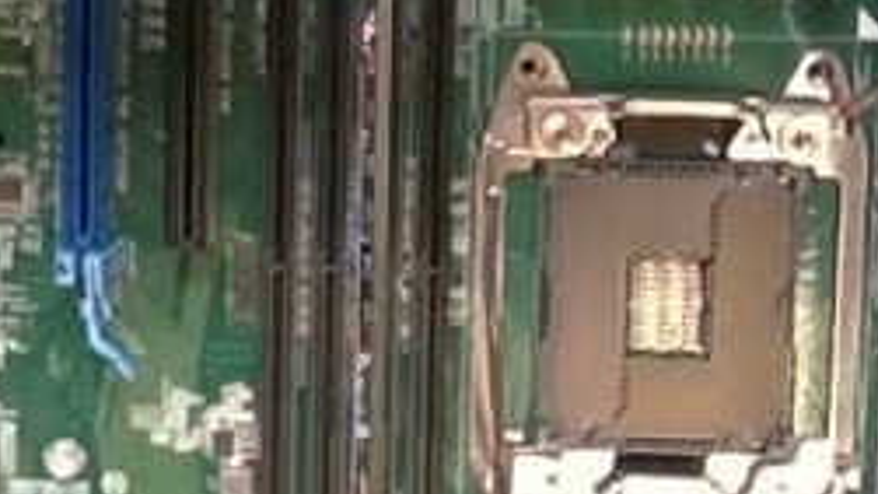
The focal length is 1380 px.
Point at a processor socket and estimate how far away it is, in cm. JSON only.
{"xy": [669, 292], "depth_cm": 27.6}
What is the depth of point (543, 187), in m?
0.276
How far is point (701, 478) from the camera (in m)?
0.275
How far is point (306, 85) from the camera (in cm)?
27.6
